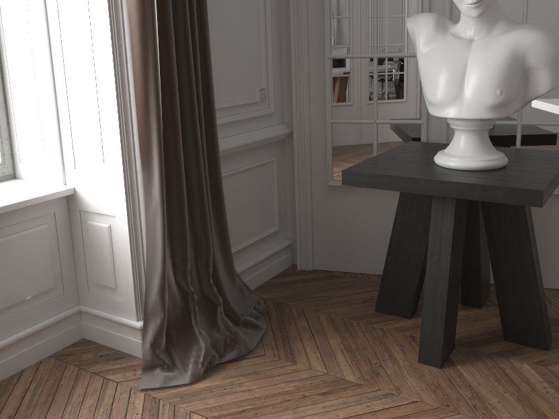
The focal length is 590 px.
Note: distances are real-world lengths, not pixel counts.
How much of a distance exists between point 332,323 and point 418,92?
3.95ft

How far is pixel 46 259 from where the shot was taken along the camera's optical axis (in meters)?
2.49

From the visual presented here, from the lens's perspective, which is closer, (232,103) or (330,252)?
(232,103)

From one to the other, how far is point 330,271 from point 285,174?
0.59 m

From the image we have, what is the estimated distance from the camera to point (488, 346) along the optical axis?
2.48 metres

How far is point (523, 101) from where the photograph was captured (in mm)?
2223

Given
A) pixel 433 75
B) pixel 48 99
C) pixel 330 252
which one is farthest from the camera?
pixel 330 252

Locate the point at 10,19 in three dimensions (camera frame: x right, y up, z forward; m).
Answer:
(-1.11, 0.79, 2.43)

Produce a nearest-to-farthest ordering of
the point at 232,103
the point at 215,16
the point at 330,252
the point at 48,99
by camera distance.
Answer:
the point at 48,99, the point at 215,16, the point at 232,103, the point at 330,252

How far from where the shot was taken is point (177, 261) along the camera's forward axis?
7.96 ft

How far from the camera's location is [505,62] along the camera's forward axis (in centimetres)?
215

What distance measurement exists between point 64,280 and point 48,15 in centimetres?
110

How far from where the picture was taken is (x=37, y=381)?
2.36 meters

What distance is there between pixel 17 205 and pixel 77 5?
2.60 feet

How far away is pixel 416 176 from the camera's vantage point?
220cm

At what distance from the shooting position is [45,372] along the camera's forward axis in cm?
243

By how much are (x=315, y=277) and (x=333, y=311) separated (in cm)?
43

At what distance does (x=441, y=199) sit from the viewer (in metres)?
2.29

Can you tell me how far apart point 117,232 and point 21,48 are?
0.87 m

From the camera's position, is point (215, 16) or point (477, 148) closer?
point (477, 148)

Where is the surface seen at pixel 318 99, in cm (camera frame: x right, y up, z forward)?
(21, 58, 308)

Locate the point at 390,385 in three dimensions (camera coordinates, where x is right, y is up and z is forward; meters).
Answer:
(0.41, -0.65, 2.24)

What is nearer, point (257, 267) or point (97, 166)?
point (97, 166)
